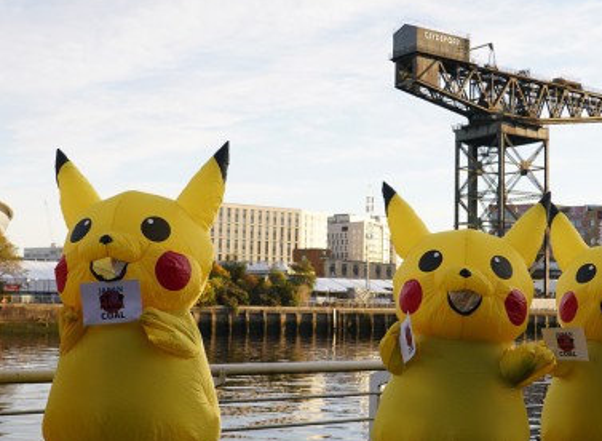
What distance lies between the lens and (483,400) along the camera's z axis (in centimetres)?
446

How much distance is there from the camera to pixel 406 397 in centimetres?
461

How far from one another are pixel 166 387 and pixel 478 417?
1.58 m

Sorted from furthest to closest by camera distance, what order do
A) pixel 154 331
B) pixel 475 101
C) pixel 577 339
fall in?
pixel 475 101
pixel 577 339
pixel 154 331

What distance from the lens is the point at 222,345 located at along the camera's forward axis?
1642 inches

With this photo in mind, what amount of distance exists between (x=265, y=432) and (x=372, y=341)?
126ft

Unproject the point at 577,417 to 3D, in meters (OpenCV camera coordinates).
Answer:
(1.59, 1.14, 4.98)

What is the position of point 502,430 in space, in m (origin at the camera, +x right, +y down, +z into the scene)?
(1.03, 1.07, 4.42)

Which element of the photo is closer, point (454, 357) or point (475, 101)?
point (454, 357)

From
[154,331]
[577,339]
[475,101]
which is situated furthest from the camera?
[475,101]

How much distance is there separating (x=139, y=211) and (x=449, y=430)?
1896 millimetres

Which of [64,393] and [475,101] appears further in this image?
[475,101]

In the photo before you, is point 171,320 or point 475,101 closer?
point 171,320

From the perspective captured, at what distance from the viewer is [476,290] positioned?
448 centimetres

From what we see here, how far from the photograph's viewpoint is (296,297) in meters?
60.5

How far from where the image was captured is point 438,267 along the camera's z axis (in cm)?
464

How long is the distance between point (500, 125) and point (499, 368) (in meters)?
44.9

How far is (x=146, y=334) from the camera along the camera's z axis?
4083 millimetres

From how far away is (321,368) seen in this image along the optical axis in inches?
243

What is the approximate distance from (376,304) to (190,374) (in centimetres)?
6213

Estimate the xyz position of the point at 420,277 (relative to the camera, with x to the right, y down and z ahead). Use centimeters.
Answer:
(64, 31, 468)

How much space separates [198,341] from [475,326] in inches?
56.6

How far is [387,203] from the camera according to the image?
530cm
